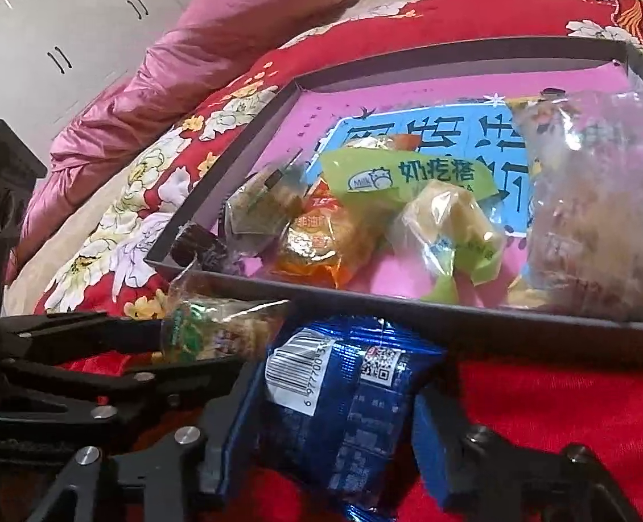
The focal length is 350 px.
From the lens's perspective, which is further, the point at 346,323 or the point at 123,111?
the point at 123,111

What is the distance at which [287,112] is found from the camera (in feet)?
0.992

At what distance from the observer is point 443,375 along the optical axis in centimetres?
10.3

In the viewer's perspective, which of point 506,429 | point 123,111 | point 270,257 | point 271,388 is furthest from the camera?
point 123,111

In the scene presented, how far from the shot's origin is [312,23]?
29.41 inches

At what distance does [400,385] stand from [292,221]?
0.299 feet

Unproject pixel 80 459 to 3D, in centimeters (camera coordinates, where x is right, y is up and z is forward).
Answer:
(-5.8, -4.6, 5.8)

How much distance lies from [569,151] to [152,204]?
0.373 m

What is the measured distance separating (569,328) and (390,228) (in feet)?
0.281

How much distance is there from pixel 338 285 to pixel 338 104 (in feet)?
0.674

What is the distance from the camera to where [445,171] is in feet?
0.480

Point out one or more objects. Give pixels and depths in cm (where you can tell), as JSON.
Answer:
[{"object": "clear bag", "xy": [600, 220]}, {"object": "blue foil packet", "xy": [338, 391], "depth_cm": 10.2}, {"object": "tray", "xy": [508, 328], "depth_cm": 8.9}, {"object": "pink quilt", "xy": [223, 21], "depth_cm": 61.4}]

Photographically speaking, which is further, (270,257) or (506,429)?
(270,257)

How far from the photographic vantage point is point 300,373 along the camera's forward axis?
0.109 metres

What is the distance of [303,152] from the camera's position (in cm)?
25.9

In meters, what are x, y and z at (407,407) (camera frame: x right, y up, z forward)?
(0.025, -0.043, 0.094)

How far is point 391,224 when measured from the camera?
0.146 m

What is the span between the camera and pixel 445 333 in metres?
0.106
